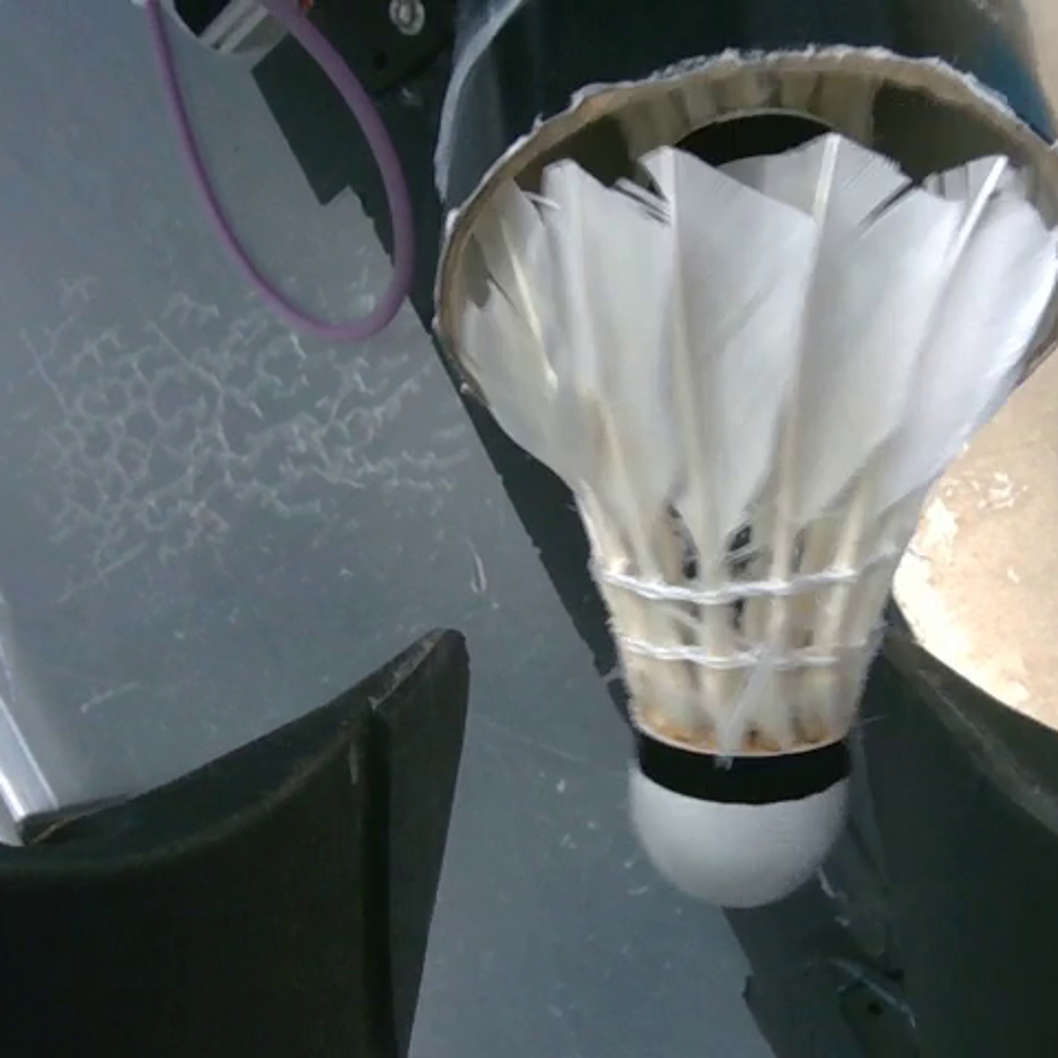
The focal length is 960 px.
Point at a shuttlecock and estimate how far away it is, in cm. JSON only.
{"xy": [748, 329], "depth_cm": 9.0}
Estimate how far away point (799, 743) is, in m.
0.11
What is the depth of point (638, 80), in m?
0.08
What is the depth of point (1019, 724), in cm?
10.0
